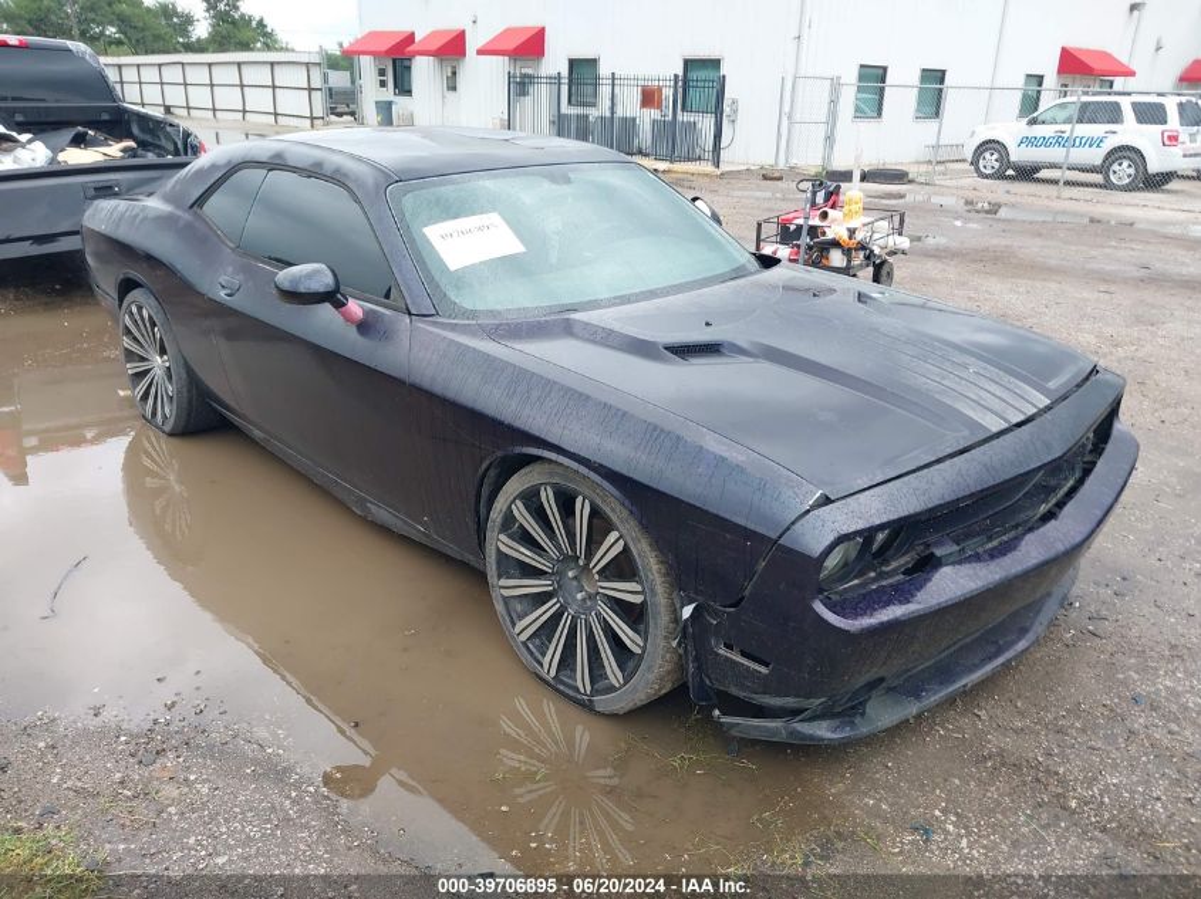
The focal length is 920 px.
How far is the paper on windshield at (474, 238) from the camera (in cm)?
324.0
